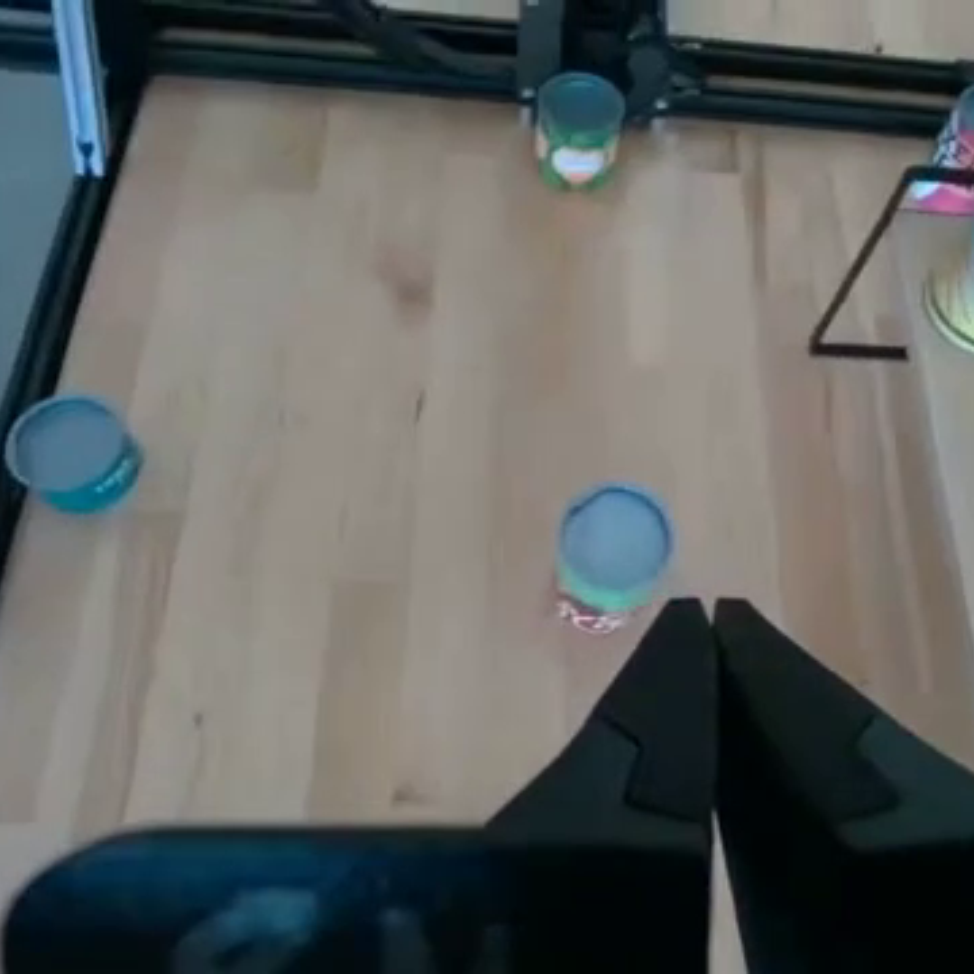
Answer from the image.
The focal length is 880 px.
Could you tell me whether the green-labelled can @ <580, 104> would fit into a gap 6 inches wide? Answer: yes
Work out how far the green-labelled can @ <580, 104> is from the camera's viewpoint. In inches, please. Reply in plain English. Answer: Roughly 25.6 inches from the viewpoint.
